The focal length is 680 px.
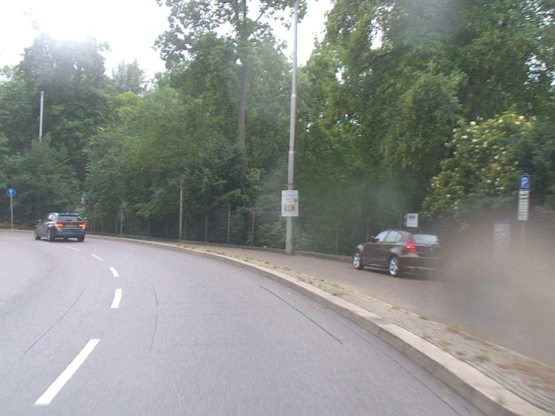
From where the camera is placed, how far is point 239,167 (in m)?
41.5

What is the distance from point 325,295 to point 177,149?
34.4 meters

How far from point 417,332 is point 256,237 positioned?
1270 inches

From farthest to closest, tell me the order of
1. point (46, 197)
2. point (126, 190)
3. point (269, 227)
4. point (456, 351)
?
point (46, 197)
point (126, 190)
point (269, 227)
point (456, 351)

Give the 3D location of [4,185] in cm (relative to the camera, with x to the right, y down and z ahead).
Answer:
(-2305, -183, 5808)

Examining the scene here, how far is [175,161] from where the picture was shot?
42.9 metres

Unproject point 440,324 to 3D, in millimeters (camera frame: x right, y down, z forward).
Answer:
(2210, 1503, 9193)

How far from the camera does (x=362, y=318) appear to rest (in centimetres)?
982

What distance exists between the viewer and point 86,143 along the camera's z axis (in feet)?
211

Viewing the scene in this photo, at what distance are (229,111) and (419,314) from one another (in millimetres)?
41447

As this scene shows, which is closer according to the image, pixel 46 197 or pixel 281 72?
pixel 281 72

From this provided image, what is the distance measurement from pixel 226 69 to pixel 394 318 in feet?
113

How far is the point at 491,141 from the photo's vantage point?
75.9 feet

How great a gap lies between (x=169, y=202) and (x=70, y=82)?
83.7 ft

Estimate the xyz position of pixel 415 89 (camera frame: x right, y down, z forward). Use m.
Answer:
(5.16, -4.23, 25.60)

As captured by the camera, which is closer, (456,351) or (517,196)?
(456,351)

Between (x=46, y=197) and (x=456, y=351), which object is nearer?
(x=456, y=351)

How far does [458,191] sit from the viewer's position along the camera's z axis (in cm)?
2366

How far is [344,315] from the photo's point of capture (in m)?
10.7

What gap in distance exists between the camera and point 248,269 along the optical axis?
63.7 feet

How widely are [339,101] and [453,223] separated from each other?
862cm

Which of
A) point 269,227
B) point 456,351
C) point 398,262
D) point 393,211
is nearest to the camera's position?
point 456,351

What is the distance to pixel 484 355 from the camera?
22.4ft
